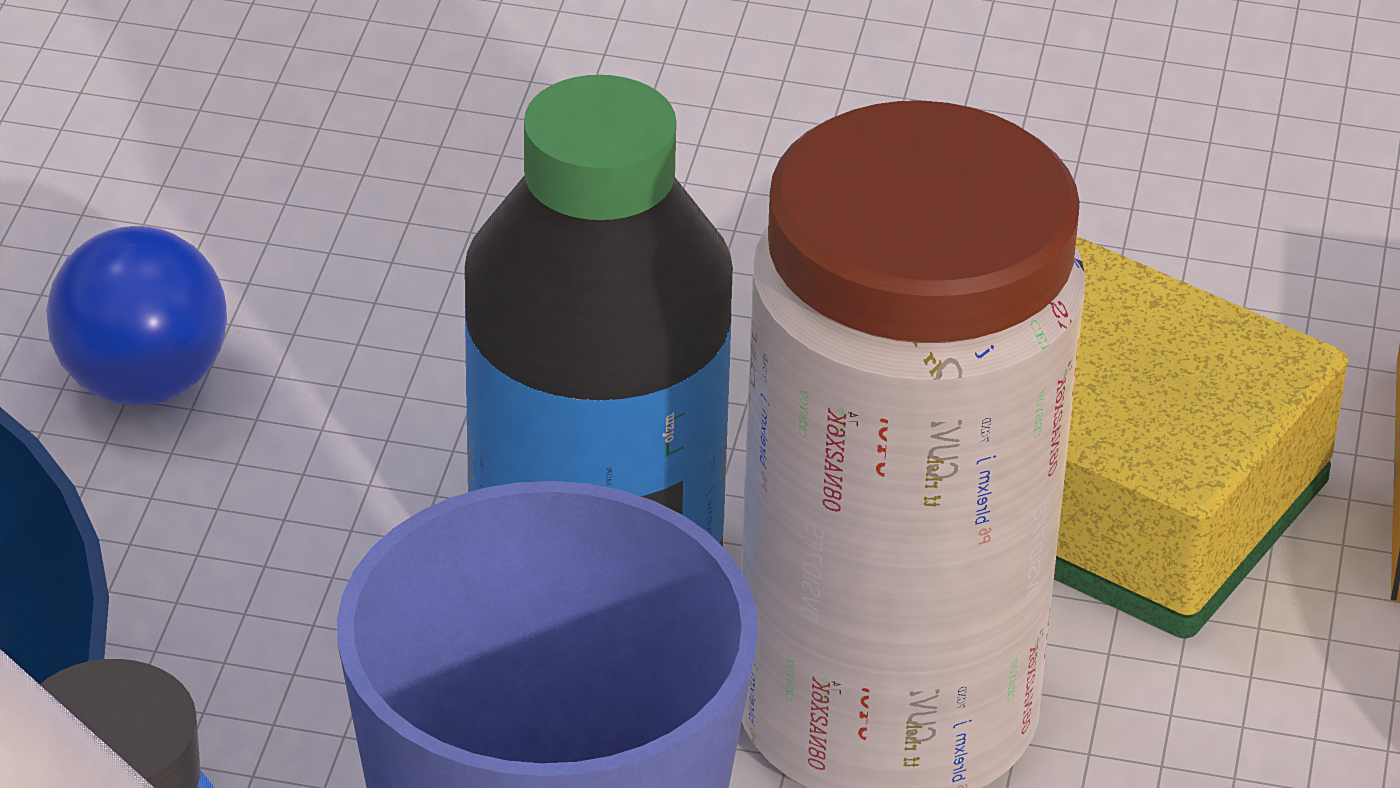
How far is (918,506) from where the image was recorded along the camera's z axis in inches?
31.97

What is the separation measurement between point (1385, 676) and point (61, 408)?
0.298m

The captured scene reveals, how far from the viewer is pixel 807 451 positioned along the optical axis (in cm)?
81.3

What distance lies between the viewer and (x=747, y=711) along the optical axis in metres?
0.877

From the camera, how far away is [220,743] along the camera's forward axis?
88.4 cm

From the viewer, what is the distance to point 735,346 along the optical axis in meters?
0.982

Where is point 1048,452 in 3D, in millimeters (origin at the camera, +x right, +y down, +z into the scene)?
(67, 11, 821)

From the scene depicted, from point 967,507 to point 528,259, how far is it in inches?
4.09

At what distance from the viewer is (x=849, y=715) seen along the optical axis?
851 millimetres

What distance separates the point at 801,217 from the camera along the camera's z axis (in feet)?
2.606

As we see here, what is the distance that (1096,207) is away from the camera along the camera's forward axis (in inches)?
40.29

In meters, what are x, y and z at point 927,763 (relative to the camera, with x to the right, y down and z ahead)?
(0.045, 0.074, 0.859)

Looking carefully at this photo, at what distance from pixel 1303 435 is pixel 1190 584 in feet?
0.149

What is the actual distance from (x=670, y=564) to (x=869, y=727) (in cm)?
8.1

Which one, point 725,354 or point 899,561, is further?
point 725,354

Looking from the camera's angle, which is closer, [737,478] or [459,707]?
[459,707]

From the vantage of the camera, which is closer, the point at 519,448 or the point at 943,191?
the point at 943,191

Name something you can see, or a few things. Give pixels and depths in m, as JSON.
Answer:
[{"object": "bottle", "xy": [600, 311], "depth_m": 0.847}, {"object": "ball", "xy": [136, 315], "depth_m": 0.935}]
